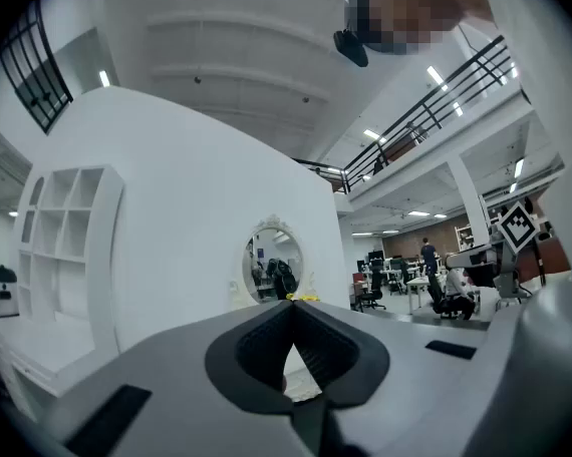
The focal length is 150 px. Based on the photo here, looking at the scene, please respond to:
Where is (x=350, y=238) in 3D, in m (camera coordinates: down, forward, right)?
(0.326, 4.763, 2.147)

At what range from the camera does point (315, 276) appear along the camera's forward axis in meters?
1.136

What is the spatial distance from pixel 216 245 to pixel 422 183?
371.0cm

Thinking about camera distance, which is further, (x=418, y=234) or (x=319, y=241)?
(x=418, y=234)

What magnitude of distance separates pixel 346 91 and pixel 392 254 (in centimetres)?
658.5

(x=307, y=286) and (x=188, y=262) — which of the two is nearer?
(x=188, y=262)

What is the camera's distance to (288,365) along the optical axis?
1.875 ft

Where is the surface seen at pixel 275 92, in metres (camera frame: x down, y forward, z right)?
(-3.821, 3.384, -0.354)

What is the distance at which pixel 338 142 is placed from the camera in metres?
4.842

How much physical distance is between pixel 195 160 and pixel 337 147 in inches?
211.64

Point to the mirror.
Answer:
(272,259)

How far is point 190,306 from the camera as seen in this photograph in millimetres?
837

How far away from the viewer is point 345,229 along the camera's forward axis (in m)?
4.810

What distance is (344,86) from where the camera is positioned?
3077 mm

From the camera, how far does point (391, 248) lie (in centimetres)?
602.5

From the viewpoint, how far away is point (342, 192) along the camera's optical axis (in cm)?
384.4

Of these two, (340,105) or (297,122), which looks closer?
(340,105)

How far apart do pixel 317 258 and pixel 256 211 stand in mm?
604
